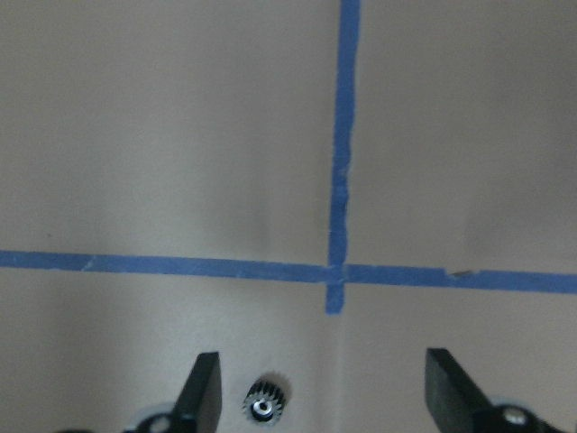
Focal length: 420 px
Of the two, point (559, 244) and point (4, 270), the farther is point (4, 270).
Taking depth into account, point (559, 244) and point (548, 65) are 8.5 cm apart.
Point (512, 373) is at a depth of 21.6 cm.
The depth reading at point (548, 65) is 19.5 cm.
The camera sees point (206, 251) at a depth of 22.9 cm.
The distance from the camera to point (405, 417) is 22.7 cm.
